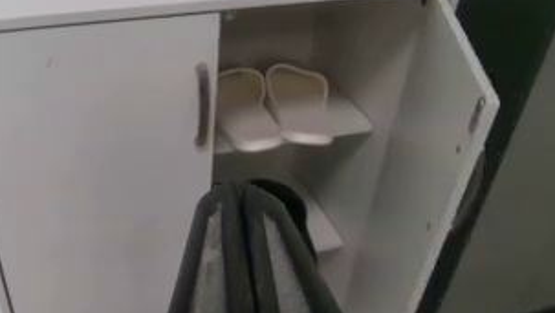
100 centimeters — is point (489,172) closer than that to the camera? yes
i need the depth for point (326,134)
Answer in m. 0.73 meters from the camera.
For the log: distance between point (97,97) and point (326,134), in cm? roughly 30 centimeters
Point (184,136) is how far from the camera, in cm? Estimated at 59 centimeters.
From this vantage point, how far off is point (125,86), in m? Maybe 0.53 meters.
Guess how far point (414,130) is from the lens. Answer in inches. It's about 28 inches away.
